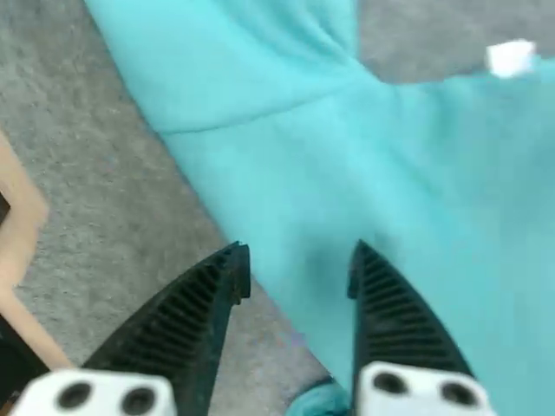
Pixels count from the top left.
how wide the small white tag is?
0.7 inches.

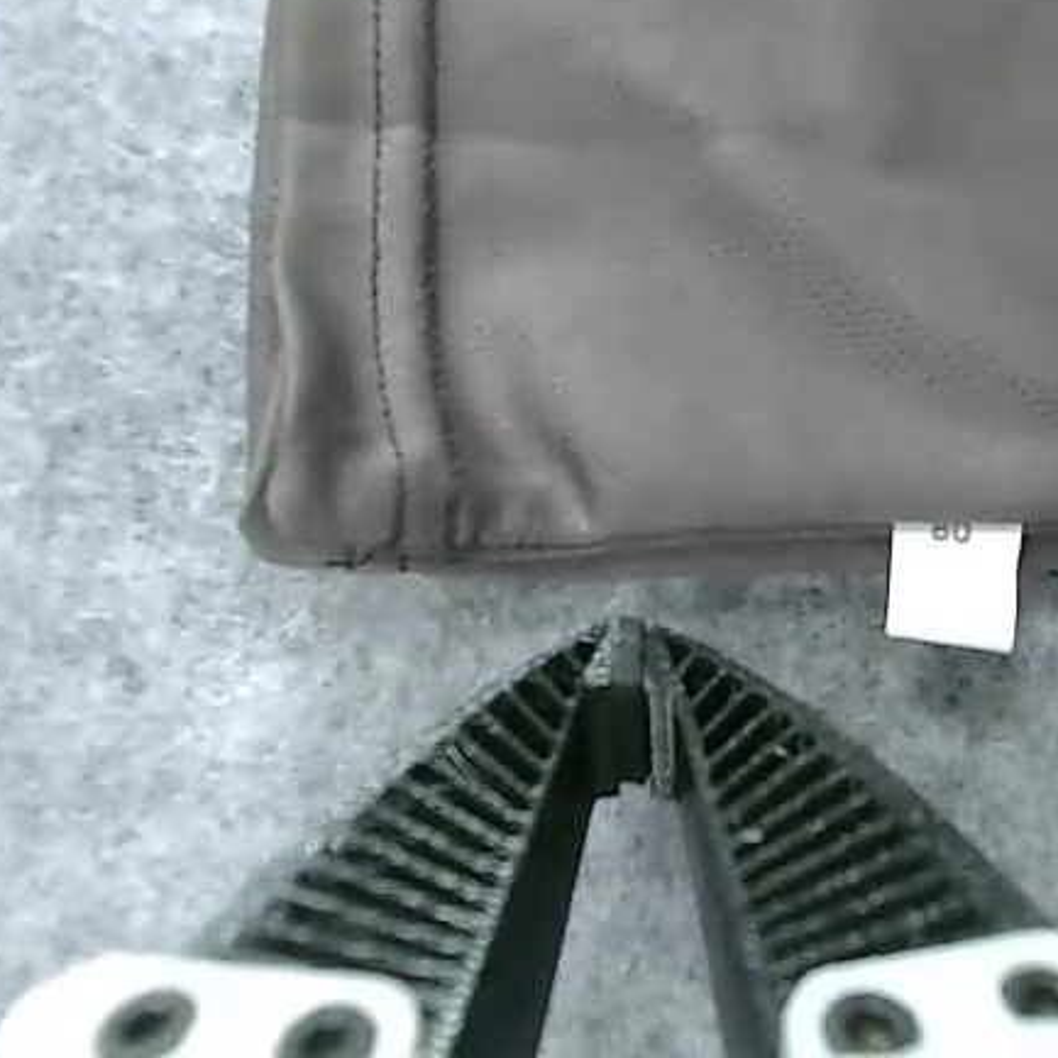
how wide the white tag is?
0.6 inches.

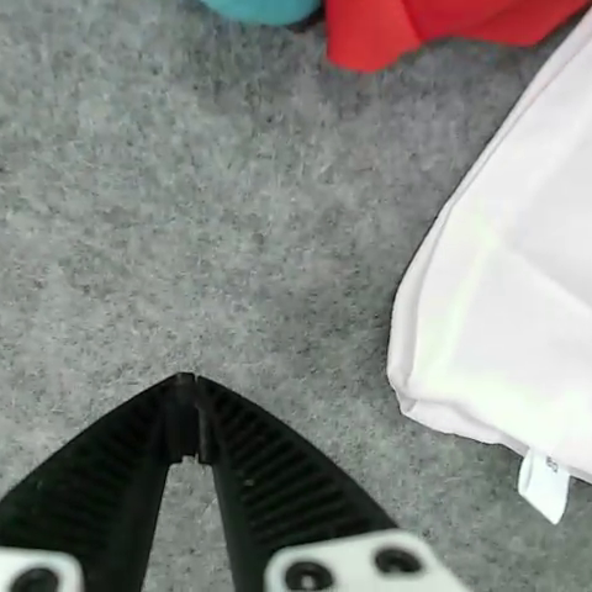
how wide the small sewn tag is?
0.7 inches.

